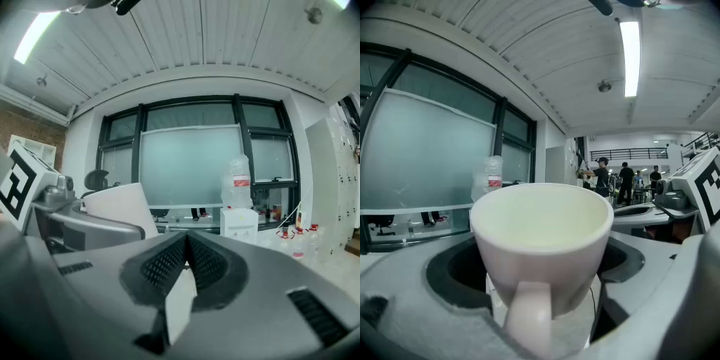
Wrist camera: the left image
Tell me the distance from the viewpoint to the surface at 277,167. In meters, please.
=> About 1.23 m
What depth would a depth sensor at the camera report for the surface at 91,149? In meters, please.
=> About 1.63 m
Which sits further from the lens, the surface at 153,101 or the dispenser at 239,224?
=> The surface at 153,101
Depth to the surface at 254,188, please. In meters, please.
=> About 1.23 m
Does the surface at 211,119 fall at a range of less than 3 m from the camera?
=> Yes
